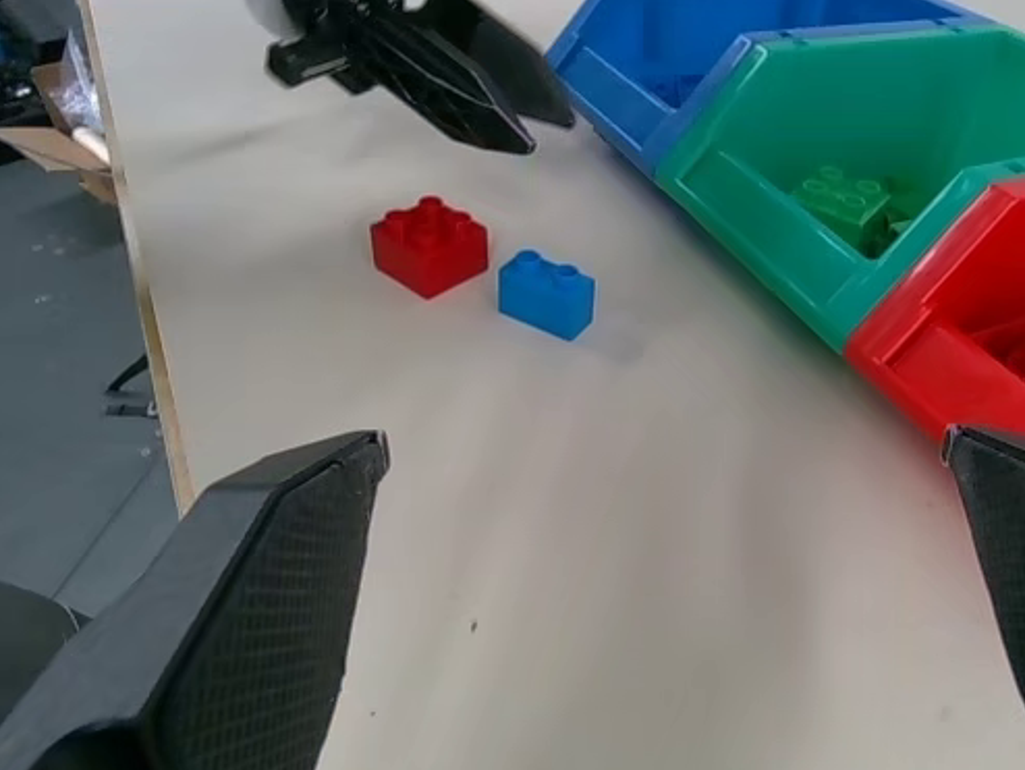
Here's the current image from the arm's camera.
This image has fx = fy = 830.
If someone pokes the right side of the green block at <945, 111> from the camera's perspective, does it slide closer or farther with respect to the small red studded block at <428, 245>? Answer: Closer.
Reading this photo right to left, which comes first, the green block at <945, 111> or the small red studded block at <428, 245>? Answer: The green block.
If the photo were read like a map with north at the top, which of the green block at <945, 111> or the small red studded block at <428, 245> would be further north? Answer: The green block.
